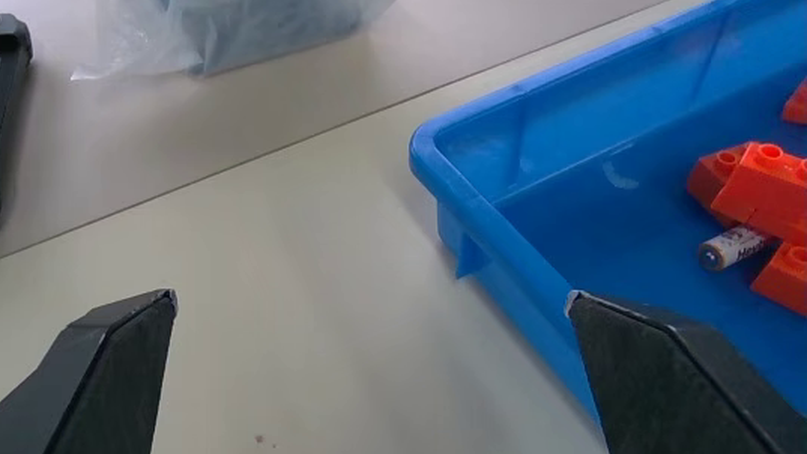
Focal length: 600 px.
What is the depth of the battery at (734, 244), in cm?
22.7
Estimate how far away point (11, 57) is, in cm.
35.1
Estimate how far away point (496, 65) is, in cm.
33.3
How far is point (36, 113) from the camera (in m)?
0.352
